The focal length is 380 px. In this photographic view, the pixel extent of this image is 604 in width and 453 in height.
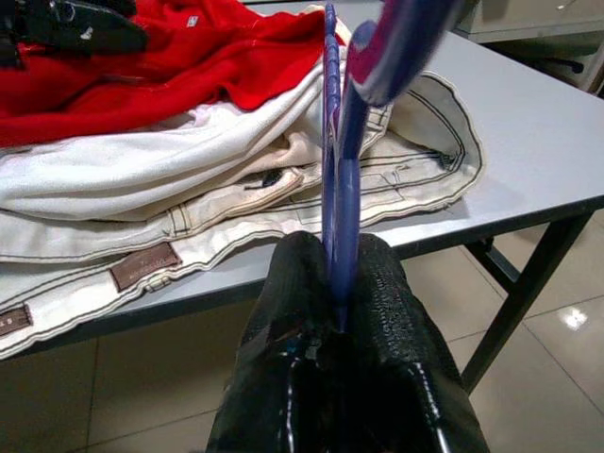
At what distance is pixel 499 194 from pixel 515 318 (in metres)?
0.320

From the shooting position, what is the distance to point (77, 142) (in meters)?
0.216

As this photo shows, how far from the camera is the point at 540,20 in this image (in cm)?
98.2

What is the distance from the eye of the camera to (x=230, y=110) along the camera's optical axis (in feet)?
0.839

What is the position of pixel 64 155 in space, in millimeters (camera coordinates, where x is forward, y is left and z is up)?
(204, 127, 37)

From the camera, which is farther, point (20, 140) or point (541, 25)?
point (541, 25)

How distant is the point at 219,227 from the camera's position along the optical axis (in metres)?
0.225

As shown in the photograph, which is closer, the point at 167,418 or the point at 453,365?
the point at 453,365

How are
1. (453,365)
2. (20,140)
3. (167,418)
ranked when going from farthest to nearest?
1. (167,418)
2. (20,140)
3. (453,365)

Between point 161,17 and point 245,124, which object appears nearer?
point 245,124

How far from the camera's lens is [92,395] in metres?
0.910

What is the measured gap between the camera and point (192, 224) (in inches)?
8.79

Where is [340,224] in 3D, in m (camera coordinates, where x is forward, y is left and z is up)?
(0.071, -0.007, 0.000)

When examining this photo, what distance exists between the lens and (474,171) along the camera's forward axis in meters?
0.256

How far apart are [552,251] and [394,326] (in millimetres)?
462

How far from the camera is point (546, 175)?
11.47 inches

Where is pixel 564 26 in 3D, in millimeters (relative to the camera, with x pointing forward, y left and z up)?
(1016, -703, 528)

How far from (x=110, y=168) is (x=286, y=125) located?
0.353 feet

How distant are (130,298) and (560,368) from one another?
1069 millimetres

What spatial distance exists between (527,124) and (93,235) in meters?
0.371

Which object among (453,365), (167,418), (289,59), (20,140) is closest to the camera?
(453,365)

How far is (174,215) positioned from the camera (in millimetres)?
224
